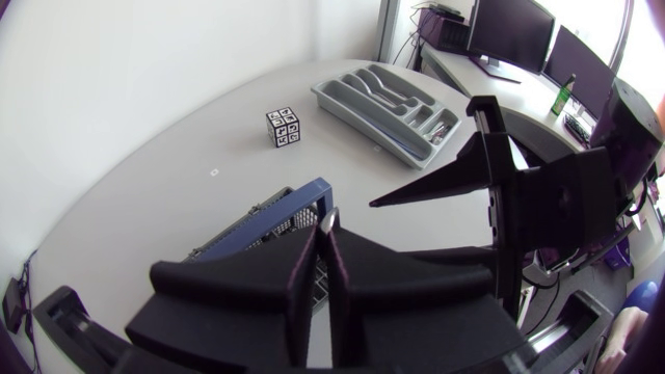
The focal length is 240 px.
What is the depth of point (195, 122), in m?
0.60
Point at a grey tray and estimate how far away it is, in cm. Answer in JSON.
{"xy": [390, 99], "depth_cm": 67.7}
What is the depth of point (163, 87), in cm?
52.2
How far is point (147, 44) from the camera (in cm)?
40.8
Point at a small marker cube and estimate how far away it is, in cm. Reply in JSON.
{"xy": [283, 126], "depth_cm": 50.2}
